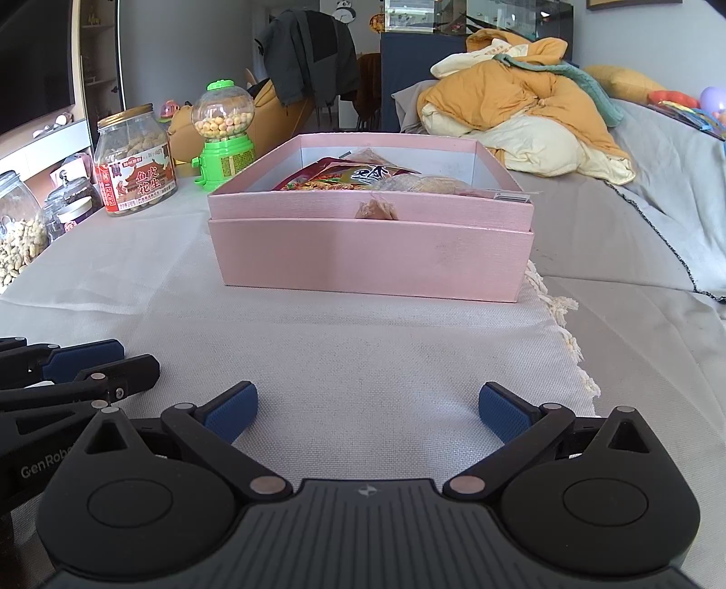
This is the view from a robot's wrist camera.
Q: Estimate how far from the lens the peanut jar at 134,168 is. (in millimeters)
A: 331
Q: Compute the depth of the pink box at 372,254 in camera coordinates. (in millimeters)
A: 192
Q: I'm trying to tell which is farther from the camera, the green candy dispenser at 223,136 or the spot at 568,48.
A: spot at 568,48
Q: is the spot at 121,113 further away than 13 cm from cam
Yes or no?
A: Yes.
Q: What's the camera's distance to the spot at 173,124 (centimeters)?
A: 134
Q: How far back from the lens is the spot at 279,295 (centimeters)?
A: 21
